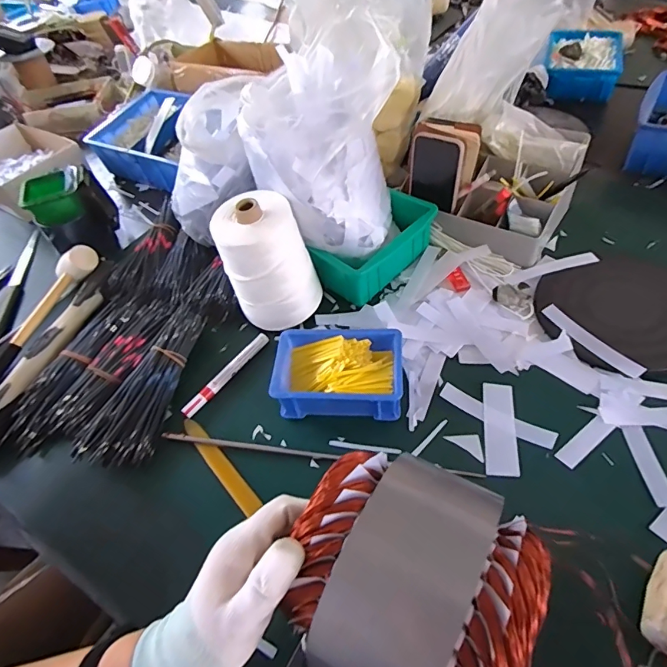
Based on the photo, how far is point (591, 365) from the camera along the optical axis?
540 millimetres

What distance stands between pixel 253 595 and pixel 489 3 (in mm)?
751

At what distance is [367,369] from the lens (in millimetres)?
532

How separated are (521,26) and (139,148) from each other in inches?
27.32

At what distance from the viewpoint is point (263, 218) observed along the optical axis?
537mm

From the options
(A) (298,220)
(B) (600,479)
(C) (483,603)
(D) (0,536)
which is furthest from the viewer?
(D) (0,536)

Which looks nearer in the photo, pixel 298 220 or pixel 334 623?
pixel 334 623

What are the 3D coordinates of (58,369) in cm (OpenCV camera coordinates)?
(-35.9, 4.7, 59.6)

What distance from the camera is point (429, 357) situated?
0.577m

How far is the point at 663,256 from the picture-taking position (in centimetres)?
64.0

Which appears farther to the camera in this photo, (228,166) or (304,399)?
(228,166)

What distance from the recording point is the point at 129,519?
485 millimetres

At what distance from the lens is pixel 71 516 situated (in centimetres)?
48.3

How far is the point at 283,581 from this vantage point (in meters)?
0.272

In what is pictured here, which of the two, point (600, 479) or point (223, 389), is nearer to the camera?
point (600, 479)

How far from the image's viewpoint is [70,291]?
2.251ft

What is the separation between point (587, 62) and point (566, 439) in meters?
0.861

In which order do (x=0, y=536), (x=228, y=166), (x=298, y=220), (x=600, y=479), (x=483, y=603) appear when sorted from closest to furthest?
(x=483, y=603) → (x=600, y=479) → (x=298, y=220) → (x=228, y=166) → (x=0, y=536)

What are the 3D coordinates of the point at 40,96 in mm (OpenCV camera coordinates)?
(-804, -651, 1252)

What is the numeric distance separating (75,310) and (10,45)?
98.0 centimetres

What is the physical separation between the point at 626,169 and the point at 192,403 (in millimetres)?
791

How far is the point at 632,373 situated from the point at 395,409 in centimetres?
26.7

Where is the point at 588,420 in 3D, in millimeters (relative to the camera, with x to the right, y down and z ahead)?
(279, 95, 498)
